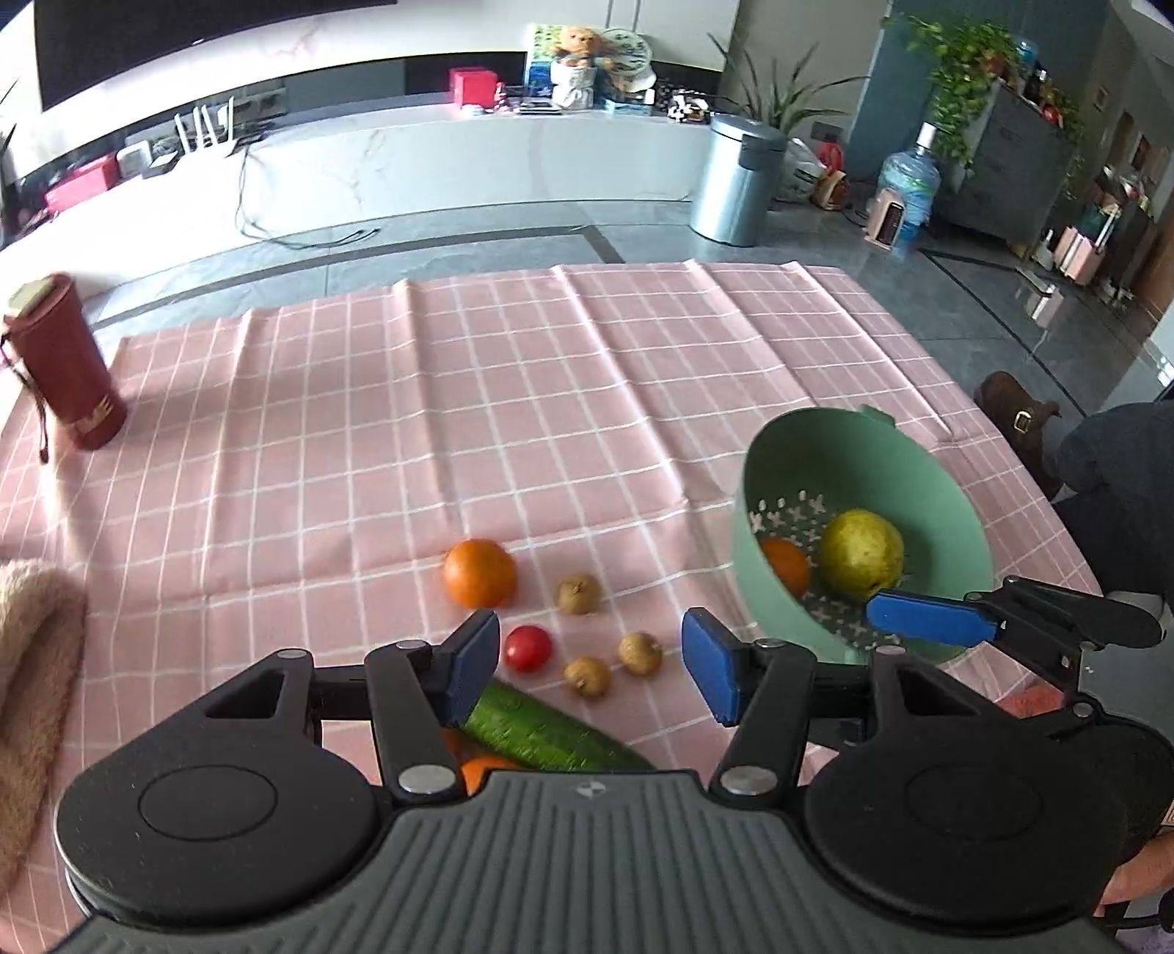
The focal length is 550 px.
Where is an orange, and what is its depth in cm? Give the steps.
Location: (478, 571)
Opposite edges: (443, 573), (516, 573)
Size in pixels = 516 - 443 = 73 px
Actual size ≈ 4.2 cm
Depth = focal length × actual size / size in pixels = 550 × 4.2 / 73 = 31.6 cm
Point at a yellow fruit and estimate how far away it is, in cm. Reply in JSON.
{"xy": [862, 548], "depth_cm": 32.2}
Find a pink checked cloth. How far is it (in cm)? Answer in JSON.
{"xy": [291, 478], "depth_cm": 36.4}
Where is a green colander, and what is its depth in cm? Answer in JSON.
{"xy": [813, 465], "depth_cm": 38.9}
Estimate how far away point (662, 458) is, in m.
0.415
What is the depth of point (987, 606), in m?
0.173
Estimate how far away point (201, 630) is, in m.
0.281
